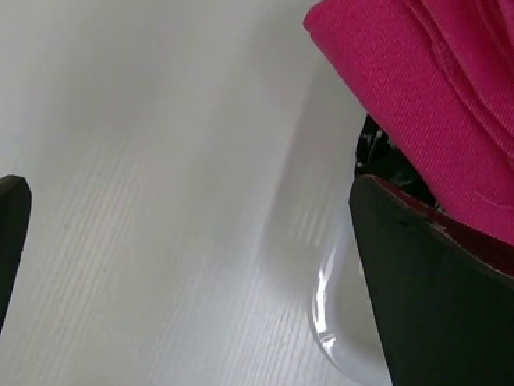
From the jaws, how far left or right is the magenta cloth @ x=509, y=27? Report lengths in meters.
right: 0.112
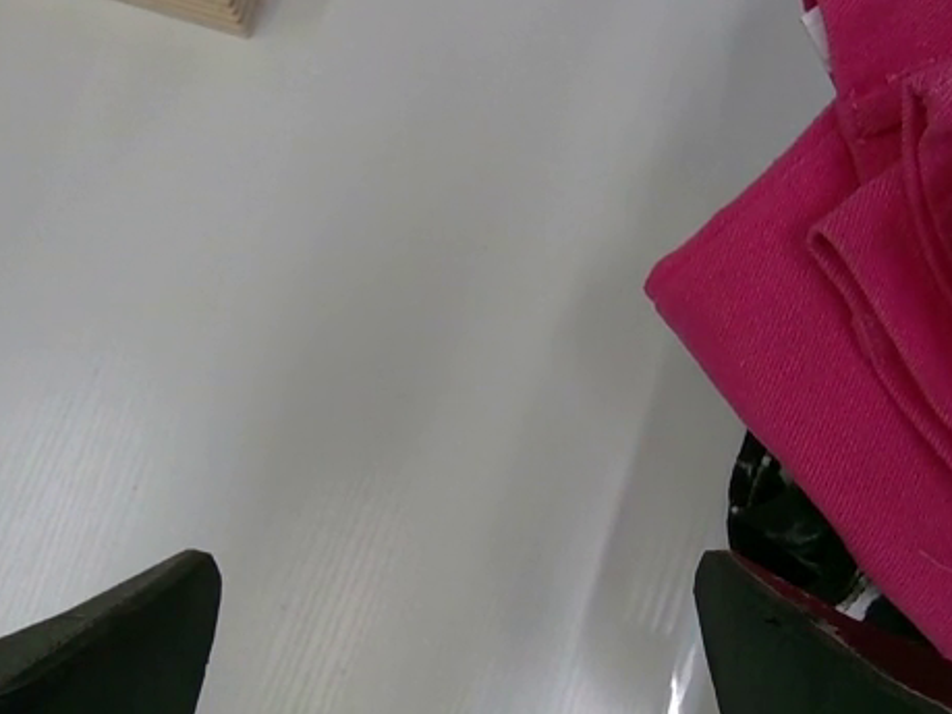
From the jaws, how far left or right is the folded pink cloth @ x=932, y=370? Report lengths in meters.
right: 0.119
